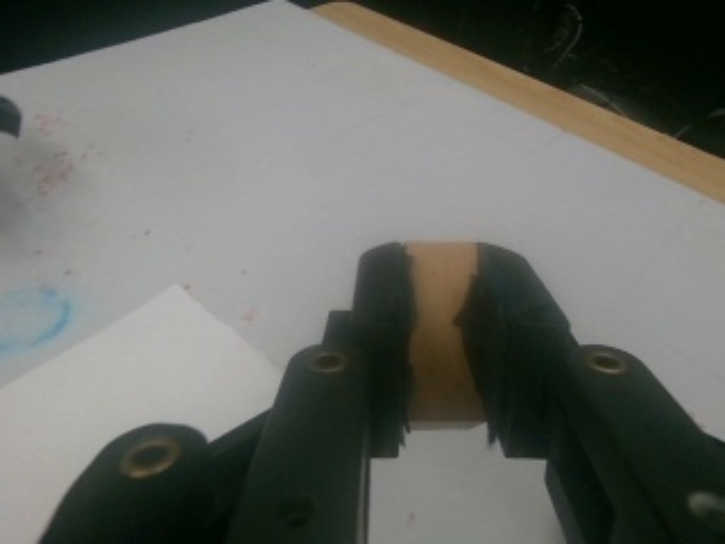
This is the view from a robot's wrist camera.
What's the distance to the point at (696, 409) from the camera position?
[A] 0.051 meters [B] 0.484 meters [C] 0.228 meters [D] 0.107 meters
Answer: [C] 0.228 meters
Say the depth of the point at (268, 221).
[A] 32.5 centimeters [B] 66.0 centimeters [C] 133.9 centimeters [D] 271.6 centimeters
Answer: [A] 32.5 centimeters
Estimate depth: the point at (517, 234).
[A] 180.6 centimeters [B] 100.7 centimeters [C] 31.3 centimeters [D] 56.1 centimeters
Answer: [C] 31.3 centimeters
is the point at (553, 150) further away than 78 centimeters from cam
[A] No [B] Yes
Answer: [A] No
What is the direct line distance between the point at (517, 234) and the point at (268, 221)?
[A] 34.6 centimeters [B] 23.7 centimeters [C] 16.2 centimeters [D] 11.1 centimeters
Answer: [C] 16.2 centimeters
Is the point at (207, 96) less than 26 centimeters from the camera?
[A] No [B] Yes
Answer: [A] No
